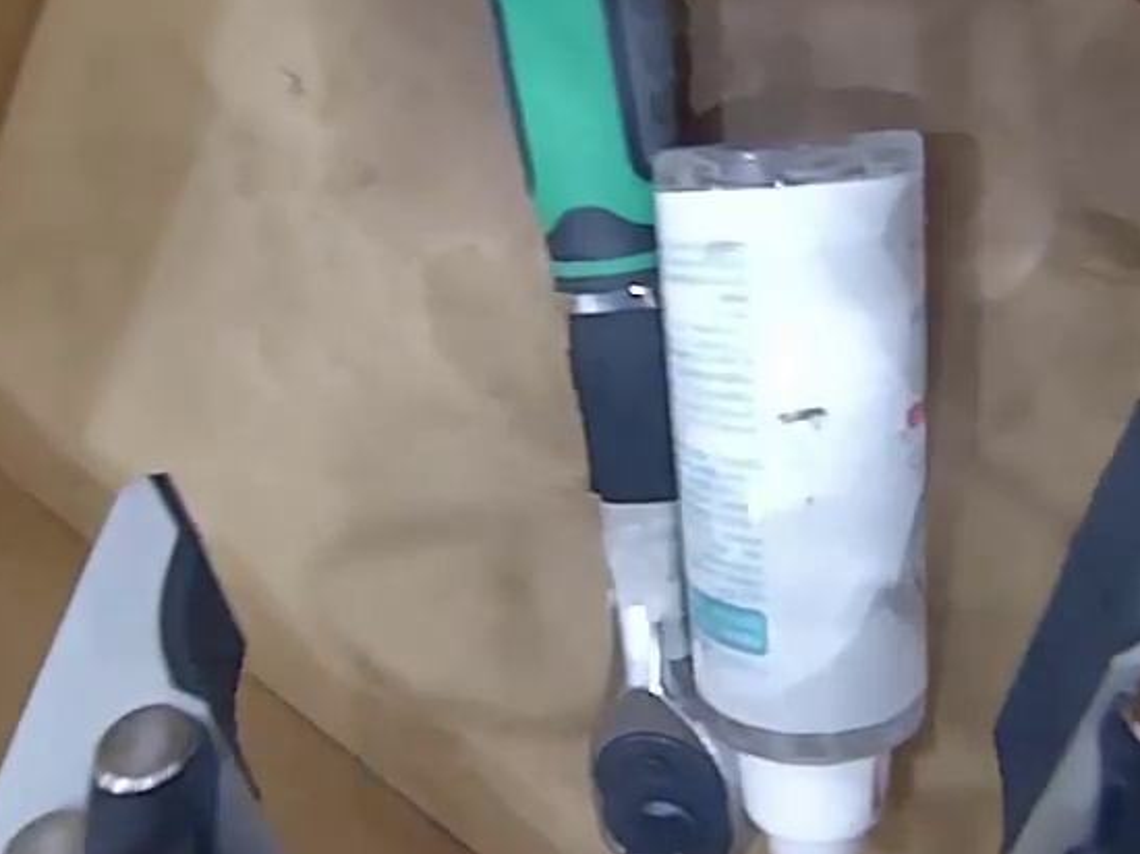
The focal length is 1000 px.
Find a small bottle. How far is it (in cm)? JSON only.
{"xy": [792, 255], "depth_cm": 14.4}
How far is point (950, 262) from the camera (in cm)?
17.2
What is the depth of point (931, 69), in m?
0.163
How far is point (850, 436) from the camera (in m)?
0.153
